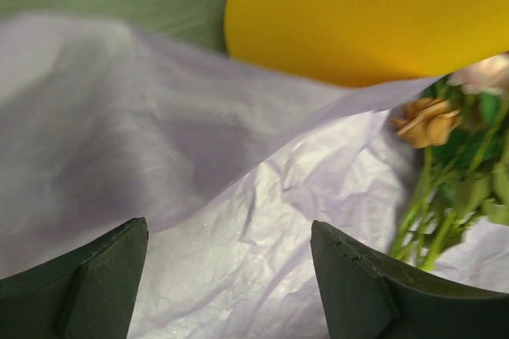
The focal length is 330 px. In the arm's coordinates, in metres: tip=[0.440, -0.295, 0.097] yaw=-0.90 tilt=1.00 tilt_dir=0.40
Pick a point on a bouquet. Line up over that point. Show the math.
Bouquet: pixel (481, 121)
Where the gripper would land: (183, 220)
Offset right in the image ≈ 0.234 m
Offset up in the image ≈ 0.080 m
Image right, in the arm's axes = (cos(yaw), sin(yaw)) = (cos(-0.90), sin(-0.90)) = (0.622, -0.783)
Image up, in the arm's axes = (-sin(yaw), cos(yaw)) = (0.783, 0.622)
Move = offset right × image right + offset up × image up = 0.234 × (0.622, -0.783) + 0.080 × (0.783, 0.622) = (0.208, -0.133) m
Target = tip + move = (0.440, -0.295) + (0.208, -0.133) = (0.648, -0.428) m
Length of the move = √(0.208² + (-0.133)²) = 0.247 m
Lined up to begin with (within 0.02 m)? 0.247 ≥ 0.02, so no
